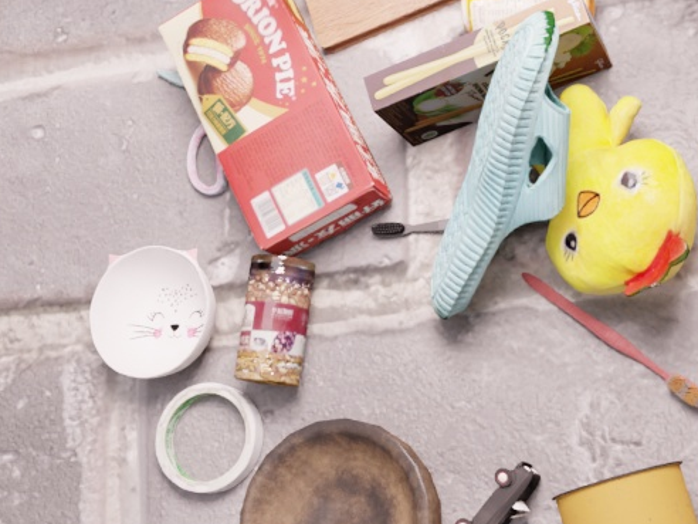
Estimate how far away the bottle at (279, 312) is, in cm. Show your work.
Edges: (284, 255), (266, 383)
Physical span across the line of sight: about 10.9 cm
Span in pixels = sqrt((284 - 266)^2 + (383 - 255)^2) = 129 px
Focal length: about 1300 px
Distance from the camera = focal length * physical span / span in pixels = 1300 * 10.9 / 129 = 109.8 cm
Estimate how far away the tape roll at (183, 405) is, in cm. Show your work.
Edges: (208, 381), (208, 495)
Physical span across the line of sight: about 9.7 cm
Span in pixels = 495 - 381 = 114 px
Distance from the camera = focal length * physical span / span in pixels = 1300 * 9.7 / 114 = 110.6 cm
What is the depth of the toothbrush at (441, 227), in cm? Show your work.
Edges: (369, 227), (538, 222)
Physical span across the line of sight: about 14.3 cm
Span in pixels = sqrt((538 - 369)^2 + (227 - 222)^2) = 169 px
Distance from the camera = focal length * physical span / span in pixels = 1300 * 14.3 / 169 = 110.0 cm
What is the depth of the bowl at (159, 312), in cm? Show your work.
Edges: (152, 245), (152, 379)
Physical span across the line of sight: about 11.7 cm
Span in pixels = 379 - 245 = 134 px
Distance from the camera = focal length * physical span / span in pixels = 1300 * 11.7 / 134 = 113.5 cm
